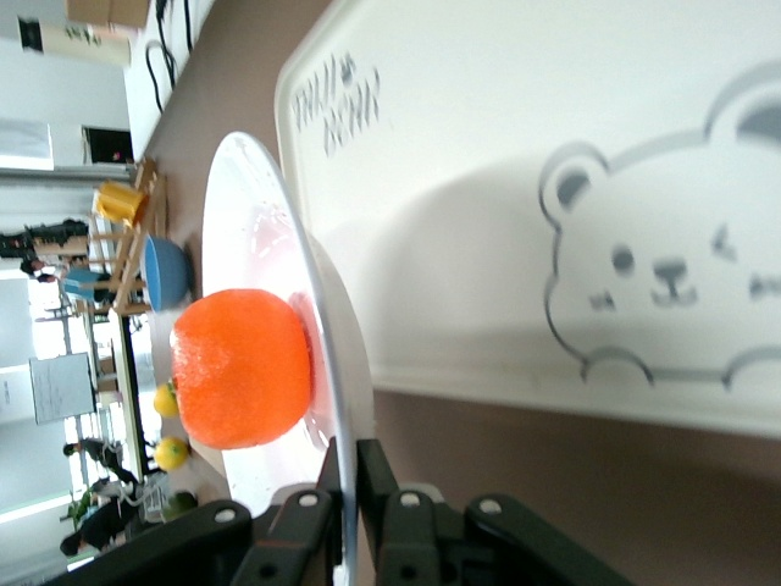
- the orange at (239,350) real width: 5.8 cm
